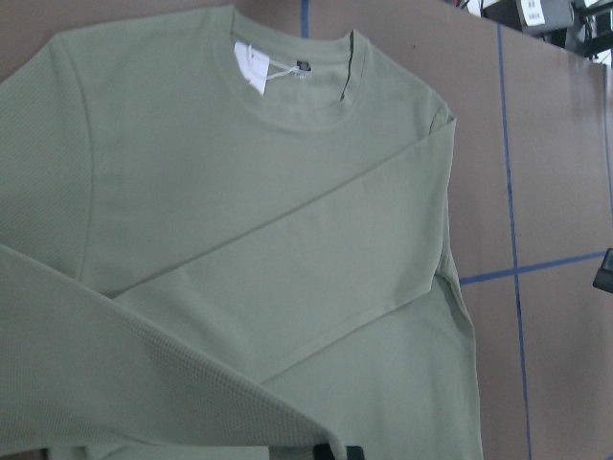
(1) Need the closer of point [145, 173] and point [490, 47] to the camera.
Solution: point [145, 173]
(2) I'm trying to figure out if point [568, 305] or point [149, 21] is closer to the camera. Which?
Solution: point [149, 21]
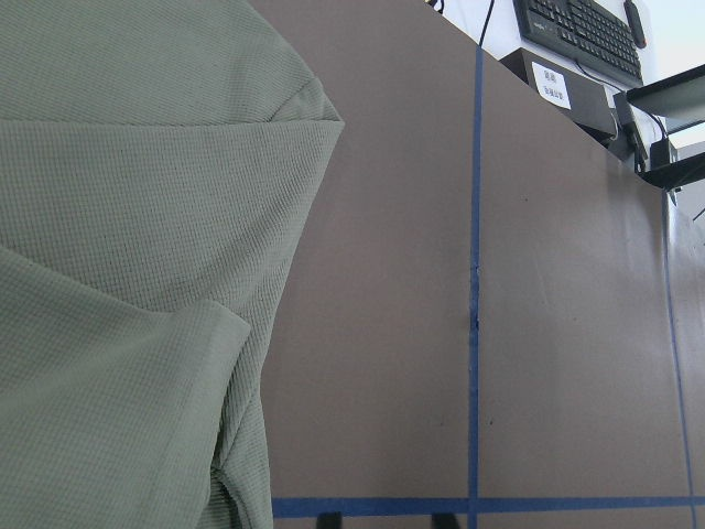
(3) Need the closer of point [20, 187] and point [251, 137] to the camera.
Solution: point [20, 187]
(4) I'm trying to figure out if point [585, 22] or point [412, 203] is closer to the camera. Which?
Solution: point [412, 203]
